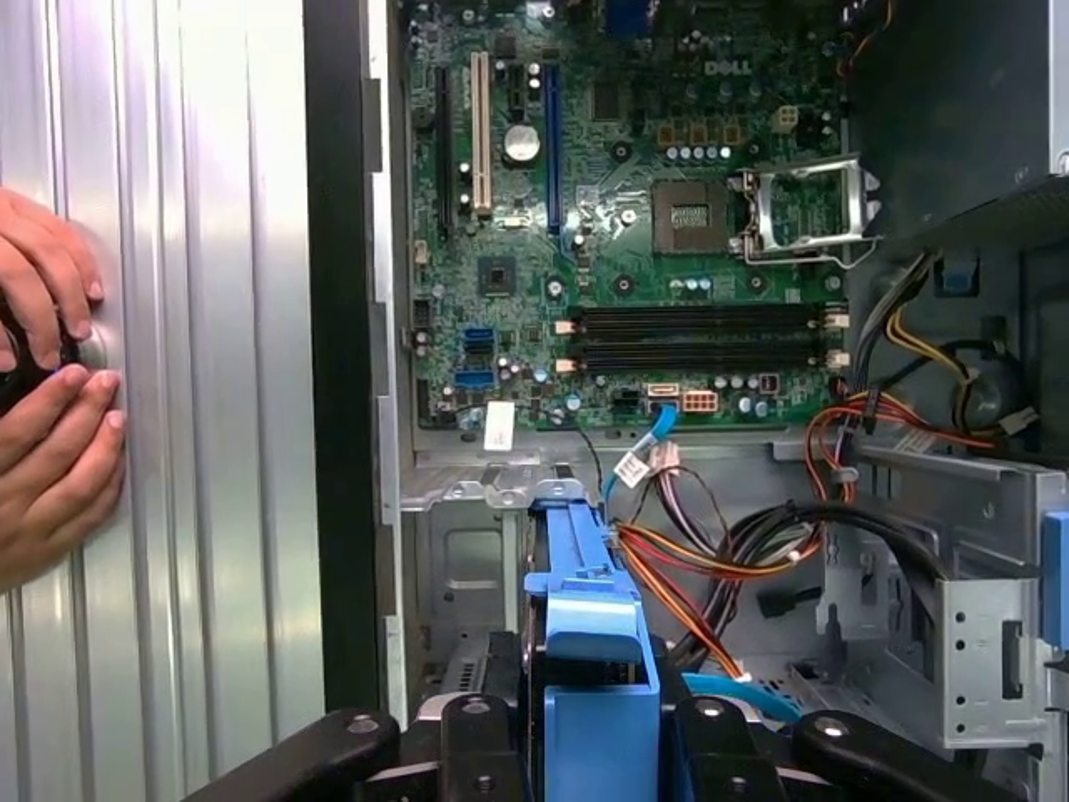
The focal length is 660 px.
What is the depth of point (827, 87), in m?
0.367
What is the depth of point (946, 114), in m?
0.286
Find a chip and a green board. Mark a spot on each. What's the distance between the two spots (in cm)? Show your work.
Chip: at (689, 208), depth ≈ 36.9 cm
Green board: at (655, 112), depth ≈ 36.9 cm
Offset across the image ≈ 5.7 cm
Depth offset = 36.9 - 36.9 = 0.0 cm
Distance = √(offset across the image² + depth offset²) = √(5.7² + 0.0²) = 5.7 cm
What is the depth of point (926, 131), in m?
0.301
